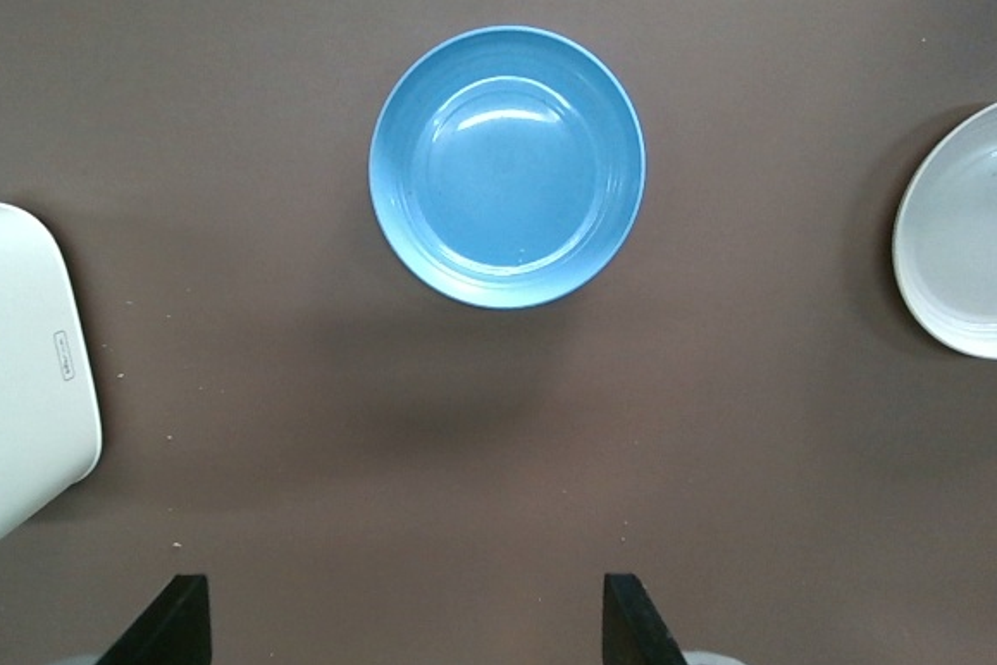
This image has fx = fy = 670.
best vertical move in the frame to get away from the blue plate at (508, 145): down
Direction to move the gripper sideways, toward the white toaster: left.
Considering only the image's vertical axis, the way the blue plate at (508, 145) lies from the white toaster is up.
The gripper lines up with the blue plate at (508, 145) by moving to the right.
